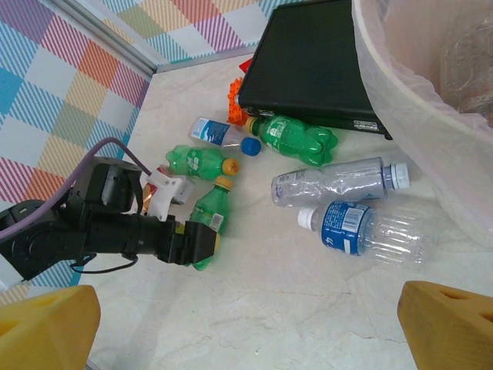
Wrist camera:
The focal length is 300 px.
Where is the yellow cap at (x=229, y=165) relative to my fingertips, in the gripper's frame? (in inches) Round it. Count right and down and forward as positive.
-1, 5, 16
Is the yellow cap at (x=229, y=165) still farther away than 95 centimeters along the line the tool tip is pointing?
No.
